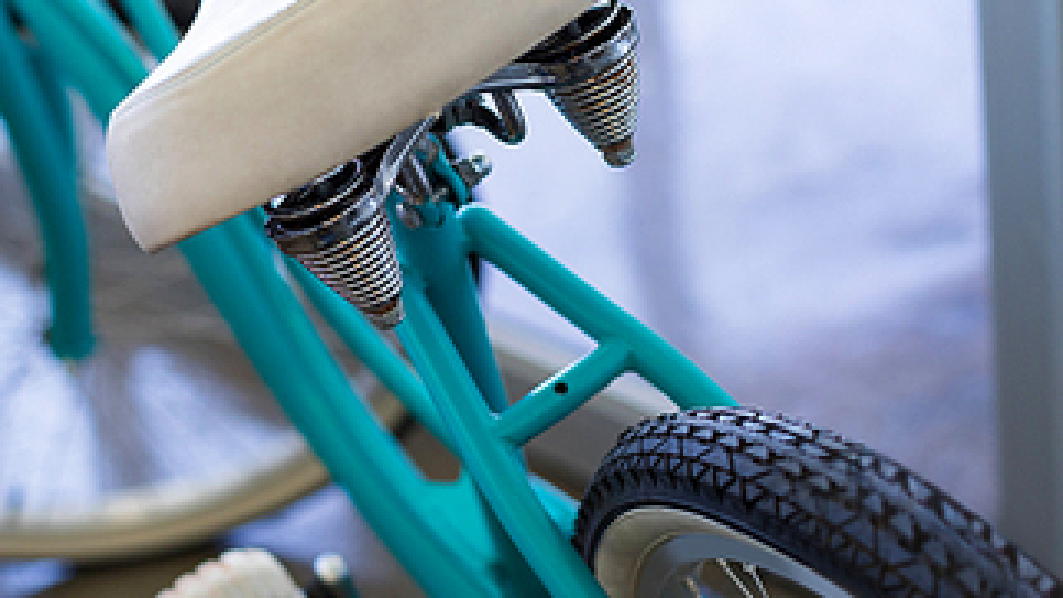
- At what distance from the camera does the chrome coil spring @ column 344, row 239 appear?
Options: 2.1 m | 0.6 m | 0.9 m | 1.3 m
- 0.9 m
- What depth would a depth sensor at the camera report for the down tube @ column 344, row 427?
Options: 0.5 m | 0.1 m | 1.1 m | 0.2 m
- 1.1 m
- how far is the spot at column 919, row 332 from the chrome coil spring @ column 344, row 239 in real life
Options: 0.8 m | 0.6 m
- 0.8 m
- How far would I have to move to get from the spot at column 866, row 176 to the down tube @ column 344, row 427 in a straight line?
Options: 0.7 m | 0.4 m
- 0.7 m
